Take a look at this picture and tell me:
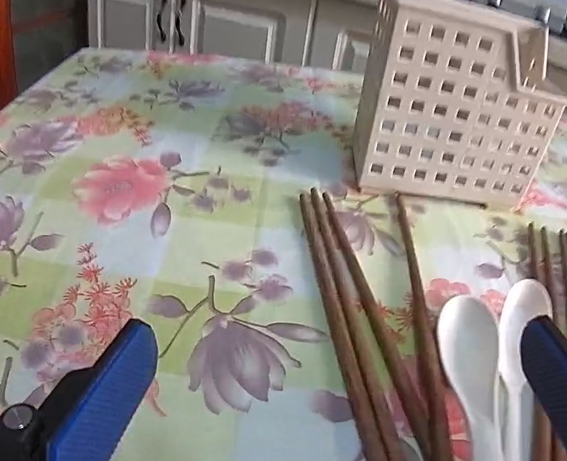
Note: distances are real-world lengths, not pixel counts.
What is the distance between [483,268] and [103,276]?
0.243m

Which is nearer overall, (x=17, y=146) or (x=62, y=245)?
(x=62, y=245)

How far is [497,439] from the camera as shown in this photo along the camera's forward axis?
0.522 feet

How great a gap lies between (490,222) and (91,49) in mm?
540

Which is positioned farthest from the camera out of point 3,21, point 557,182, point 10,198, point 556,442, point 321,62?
point 3,21

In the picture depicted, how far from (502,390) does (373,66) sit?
23.7cm

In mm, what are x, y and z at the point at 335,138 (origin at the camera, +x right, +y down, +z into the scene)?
(47, -85, 399)

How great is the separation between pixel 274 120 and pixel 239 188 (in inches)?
4.77

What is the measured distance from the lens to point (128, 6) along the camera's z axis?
104.1 centimetres

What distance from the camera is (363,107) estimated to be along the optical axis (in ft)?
1.102

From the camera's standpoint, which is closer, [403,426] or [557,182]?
[403,426]

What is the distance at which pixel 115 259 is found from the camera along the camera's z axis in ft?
0.833

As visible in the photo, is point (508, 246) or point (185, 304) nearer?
point (185, 304)

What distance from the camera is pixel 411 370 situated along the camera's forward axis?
0.215 meters

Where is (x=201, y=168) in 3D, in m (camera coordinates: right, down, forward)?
(-0.064, -0.048, 0.339)

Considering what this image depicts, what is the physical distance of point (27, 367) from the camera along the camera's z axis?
0.189 meters

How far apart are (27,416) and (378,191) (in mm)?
296

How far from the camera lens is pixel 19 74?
119.5 centimetres

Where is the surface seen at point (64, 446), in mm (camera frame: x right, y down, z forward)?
(-43, 42, 70)

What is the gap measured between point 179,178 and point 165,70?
0.232m

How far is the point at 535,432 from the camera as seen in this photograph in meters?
0.180

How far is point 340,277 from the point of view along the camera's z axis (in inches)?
10.16

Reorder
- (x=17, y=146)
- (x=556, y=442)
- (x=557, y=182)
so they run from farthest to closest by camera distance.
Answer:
(x=557, y=182) → (x=17, y=146) → (x=556, y=442)
